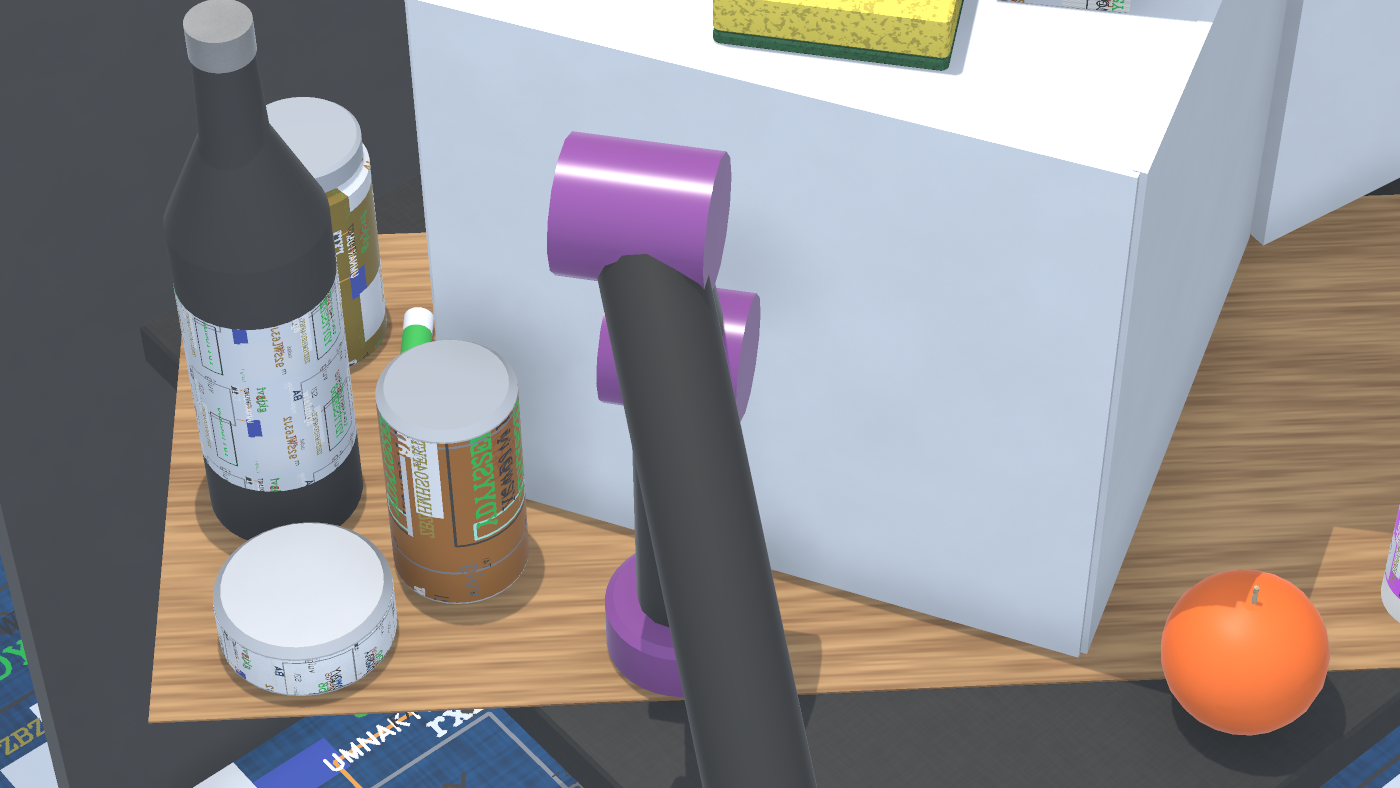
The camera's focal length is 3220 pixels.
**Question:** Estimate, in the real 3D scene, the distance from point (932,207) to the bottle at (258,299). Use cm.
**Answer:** 32

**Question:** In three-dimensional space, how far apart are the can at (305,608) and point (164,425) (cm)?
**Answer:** 61

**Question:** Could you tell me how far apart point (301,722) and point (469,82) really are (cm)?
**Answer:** 106

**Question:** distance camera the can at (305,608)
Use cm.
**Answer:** 151

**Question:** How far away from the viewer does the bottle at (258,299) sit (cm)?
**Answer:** 146

